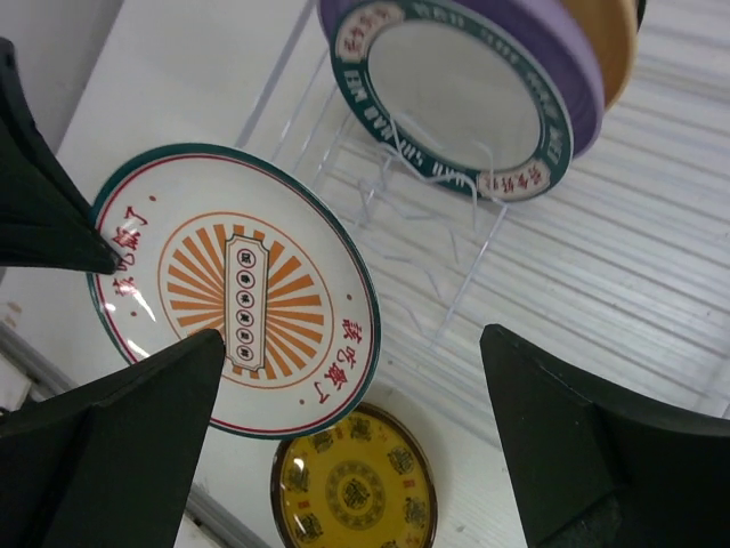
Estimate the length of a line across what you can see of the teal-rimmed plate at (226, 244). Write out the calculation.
Actual size: about 17.3 cm
Edge pixels: (102, 189), (367, 386)
Size in pixels = sqrt((367 - 102)^2 + (386 - 189)^2) = 330 px
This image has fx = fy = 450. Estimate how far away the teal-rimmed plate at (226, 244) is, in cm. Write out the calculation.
Depth = focal length * actual size / size in pixels = 450 * 17.3 / 330 = 23.6 cm
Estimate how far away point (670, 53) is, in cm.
34.6
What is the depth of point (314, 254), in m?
0.219
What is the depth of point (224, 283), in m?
0.249
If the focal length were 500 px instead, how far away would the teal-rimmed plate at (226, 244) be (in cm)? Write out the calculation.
Depth = focal length * actual size / size in pixels = 500 * 17.3 / 330 = 26.2 cm
